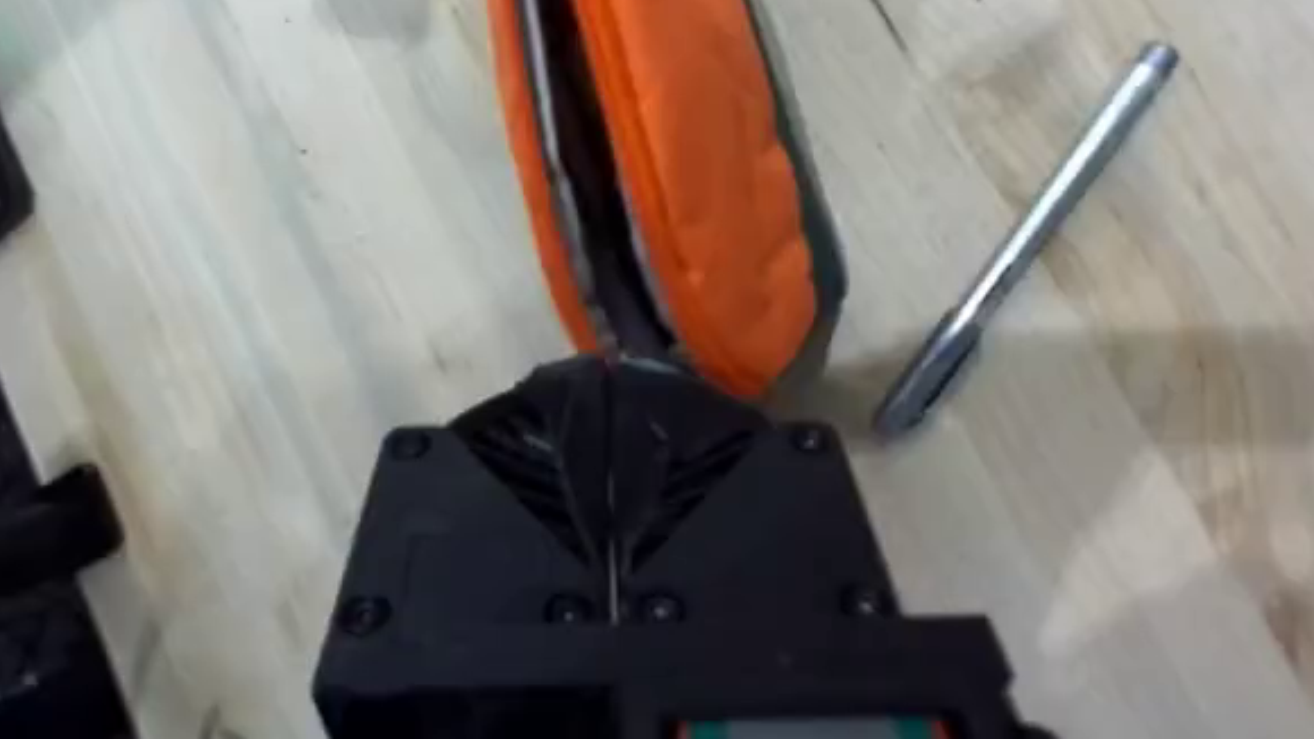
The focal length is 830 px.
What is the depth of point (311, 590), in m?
0.366
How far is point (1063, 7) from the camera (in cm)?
26.1
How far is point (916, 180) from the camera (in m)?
0.276
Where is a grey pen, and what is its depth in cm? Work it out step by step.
Position in the image: (1027, 241)
Endpoints: (885, 436), (1166, 46)
Size in the image = √((1166 − 885)² + (436 − 46)²) = 481 px
Physical size ≈ 14.3 cm
Distance from the camera = focal length × physical size ÷ size in the image = 830 × 14.3 ÷ 481 = 24.7 cm
